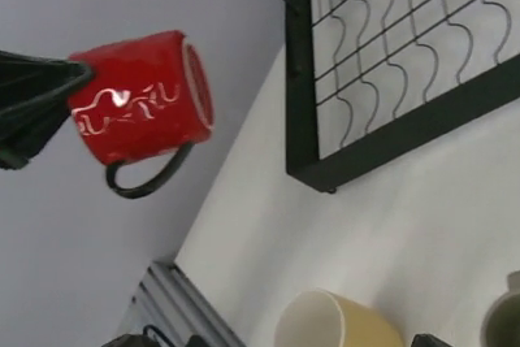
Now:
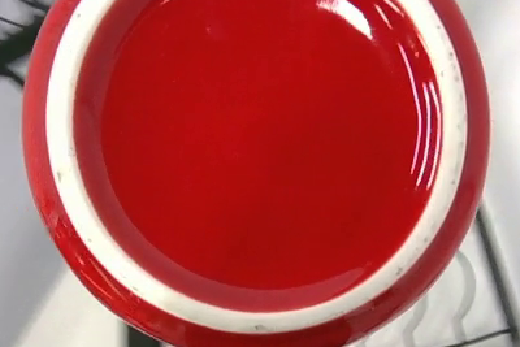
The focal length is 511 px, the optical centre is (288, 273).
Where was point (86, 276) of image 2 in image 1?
moved
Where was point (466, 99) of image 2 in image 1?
out of view
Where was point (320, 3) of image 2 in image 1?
out of view
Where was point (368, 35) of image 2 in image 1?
out of view
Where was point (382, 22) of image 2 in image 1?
out of view
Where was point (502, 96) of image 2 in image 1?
out of view
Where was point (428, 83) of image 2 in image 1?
out of view
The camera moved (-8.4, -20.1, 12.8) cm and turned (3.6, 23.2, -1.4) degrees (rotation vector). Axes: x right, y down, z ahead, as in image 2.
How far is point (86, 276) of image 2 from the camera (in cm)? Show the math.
Same point in image 1: it moved, so can't triangulate
Depth ≈ 8.6 cm
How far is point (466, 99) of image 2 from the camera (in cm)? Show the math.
Same point in image 1: out of view, so can't triangulate
Depth ≈ 9.0 cm
